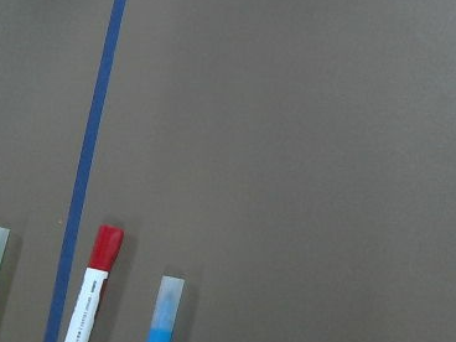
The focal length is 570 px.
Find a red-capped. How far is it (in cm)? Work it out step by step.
Pixel: (105, 249)
Edge pixels: (99, 268), (113, 227)
Size in the image = sqrt((113 - 99)^2 + (268 - 227)^2) = 43 px
Real size: about 3.0 cm
Depth = focal length * real size / size in the image = 570 * 3.0 / 43 = 39.8 cm
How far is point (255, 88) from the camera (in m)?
0.428
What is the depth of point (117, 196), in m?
0.421
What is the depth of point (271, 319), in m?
0.384
